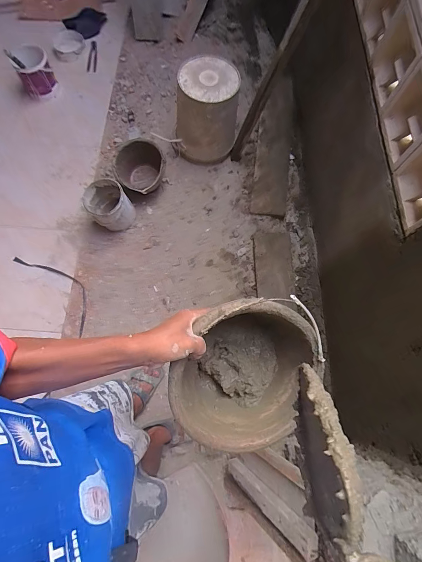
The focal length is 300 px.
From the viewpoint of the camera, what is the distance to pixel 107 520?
0.34 meters

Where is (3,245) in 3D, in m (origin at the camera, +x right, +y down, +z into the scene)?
(-0.958, -0.164, 1.390)

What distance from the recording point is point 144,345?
397 millimetres

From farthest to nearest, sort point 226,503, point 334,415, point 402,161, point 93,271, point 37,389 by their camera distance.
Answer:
point 93,271 > point 226,503 > point 402,161 > point 37,389 > point 334,415

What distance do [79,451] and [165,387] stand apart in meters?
0.88

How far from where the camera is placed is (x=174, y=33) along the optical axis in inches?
66.67

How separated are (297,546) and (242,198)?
50.93 inches

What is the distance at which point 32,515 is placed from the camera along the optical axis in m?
0.24

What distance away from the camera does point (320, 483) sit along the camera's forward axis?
27.2 centimetres

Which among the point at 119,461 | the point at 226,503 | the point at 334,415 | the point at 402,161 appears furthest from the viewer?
the point at 226,503

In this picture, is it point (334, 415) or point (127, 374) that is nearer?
point (334, 415)

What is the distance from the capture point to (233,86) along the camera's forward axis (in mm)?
1201

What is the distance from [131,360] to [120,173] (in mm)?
1275

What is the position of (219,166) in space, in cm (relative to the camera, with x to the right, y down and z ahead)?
(4.5, -57.4, 150.4)

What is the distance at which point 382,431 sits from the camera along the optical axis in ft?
2.96

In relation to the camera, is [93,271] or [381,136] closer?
[381,136]

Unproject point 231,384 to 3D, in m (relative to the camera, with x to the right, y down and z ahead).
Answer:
(0.039, 0.195, 0.566)

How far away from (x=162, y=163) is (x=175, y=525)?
1.52 metres

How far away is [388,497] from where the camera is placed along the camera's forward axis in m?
0.60

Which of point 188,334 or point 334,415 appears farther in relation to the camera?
point 188,334

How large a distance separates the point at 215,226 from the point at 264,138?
58.1 cm

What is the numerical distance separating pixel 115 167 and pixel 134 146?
0.15 m

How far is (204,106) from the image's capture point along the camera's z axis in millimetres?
1239
